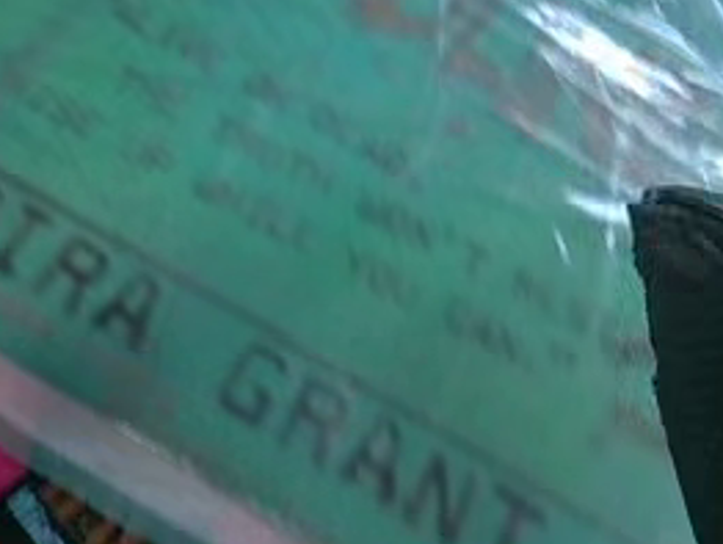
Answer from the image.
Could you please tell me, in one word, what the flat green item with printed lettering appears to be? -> Book
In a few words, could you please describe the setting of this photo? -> A blurry close-up, setting unclear
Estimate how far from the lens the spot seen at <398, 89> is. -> I'd say 19.7 cm.
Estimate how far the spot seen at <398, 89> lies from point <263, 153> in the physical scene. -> Around 3.0 cm, point to point.
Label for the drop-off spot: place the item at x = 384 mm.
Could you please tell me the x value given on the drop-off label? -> The drop-off label gives an x value of 384 mm.
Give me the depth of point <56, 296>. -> Close to 16.3 cm.
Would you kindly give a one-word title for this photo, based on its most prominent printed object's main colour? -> Green
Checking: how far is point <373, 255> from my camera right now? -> It's about 18.0 cm away.
